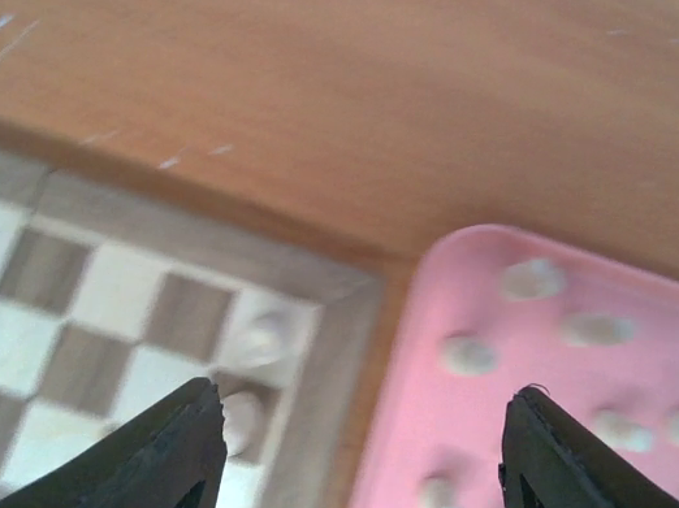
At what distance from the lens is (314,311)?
0.207 m

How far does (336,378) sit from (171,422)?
0.431 ft

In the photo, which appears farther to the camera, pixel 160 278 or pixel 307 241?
pixel 307 241

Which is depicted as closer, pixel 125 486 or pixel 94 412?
pixel 125 486

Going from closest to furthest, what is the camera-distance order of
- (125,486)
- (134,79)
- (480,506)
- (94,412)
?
1. (125,486)
2. (94,412)
3. (480,506)
4. (134,79)

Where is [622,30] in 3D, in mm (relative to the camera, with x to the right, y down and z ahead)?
(150, -119, 257)

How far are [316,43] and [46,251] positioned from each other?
0.153 meters

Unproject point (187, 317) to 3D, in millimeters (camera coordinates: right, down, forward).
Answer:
(-59, 25, 204)

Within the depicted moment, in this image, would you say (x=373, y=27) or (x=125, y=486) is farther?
(x=373, y=27)

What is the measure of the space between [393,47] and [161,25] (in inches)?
4.48

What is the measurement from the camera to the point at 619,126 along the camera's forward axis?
9.82 inches

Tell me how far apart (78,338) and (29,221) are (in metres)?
0.051

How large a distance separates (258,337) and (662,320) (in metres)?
0.187

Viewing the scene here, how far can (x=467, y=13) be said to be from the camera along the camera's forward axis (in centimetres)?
25.4

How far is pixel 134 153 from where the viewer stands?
0.778ft

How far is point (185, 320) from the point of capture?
0.667ft

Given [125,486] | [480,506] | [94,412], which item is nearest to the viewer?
[125,486]

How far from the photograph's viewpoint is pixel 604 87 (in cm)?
25.2

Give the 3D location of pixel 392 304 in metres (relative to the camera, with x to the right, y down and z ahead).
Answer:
(0.024, 0.023, 0.230)

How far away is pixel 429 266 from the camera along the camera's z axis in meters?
0.222

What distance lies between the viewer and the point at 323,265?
20.9 centimetres

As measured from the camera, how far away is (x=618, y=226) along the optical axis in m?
0.242

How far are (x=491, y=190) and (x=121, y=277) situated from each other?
0.168 m
